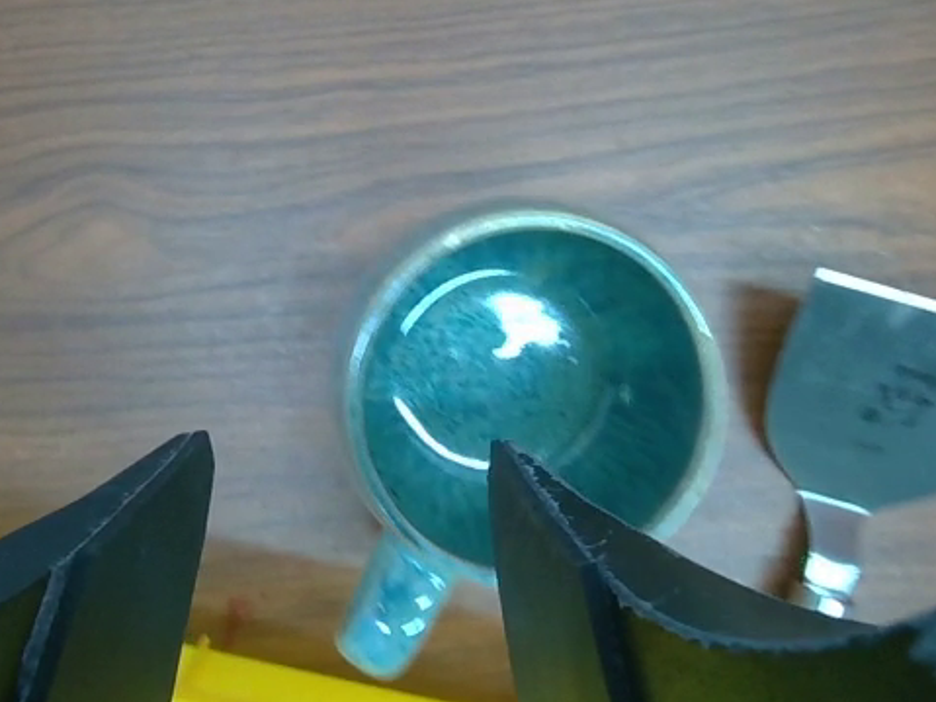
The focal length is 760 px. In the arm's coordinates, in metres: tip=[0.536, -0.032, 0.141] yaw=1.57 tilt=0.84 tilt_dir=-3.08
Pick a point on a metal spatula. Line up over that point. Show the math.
Metal spatula: pixel (888, 388)
Where the gripper would land: (362, 428)
Error right in the picture: about 0.162 m
Error up in the picture: about 0.006 m
Picture right, in the arm's axes = (cos(yaw), sin(yaw)) = (cos(1.57), sin(1.57)) = (0.001, 1.000)
Picture up, in the arm's axes = (-sin(yaw), cos(yaw)) = (-1.000, 0.001)
Move = error right * picture right + error up * picture up = 0.162 * (0.001, 1.000) + 0.006 * (-1.000, 0.001) = (-0.006, 0.162) m
Target = tip + move = (0.536, -0.032) + (-0.006, 0.162) = (0.530, 0.130) m
Length of the move = sqrt((-0.006)^2 + 0.162^2) = 0.162 m
Already lined up (within 0.02 m)? 0.162 >= 0.02, so no
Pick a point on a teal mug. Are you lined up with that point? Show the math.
Teal mug: pixel (530, 329)
Where the gripper would land: (362, 428)
Error right in the picture: about 0.050 m
Error up in the picture: about 0.024 m
Picture right, in the arm's axes = (cos(yaw), sin(yaw)) = (cos(1.57), sin(1.57)) = (0.001, 1.000)
Picture up, in the arm's axes = (-sin(yaw), cos(yaw)) = (-1.000, 0.001)
Move = error right * picture right + error up * picture up = 0.050 * (0.001, 1.000) + 0.024 * (-1.000, 0.001) = (-0.024, 0.050) m
Target = tip + move = (0.536, -0.032) + (-0.024, 0.050) = (0.512, 0.018) m
Length of the move = sqrt((-0.024)^2 + 0.050^2) = 0.055 m
Lined up (within 0.02 m)? 0.055 >= 0.02, so no
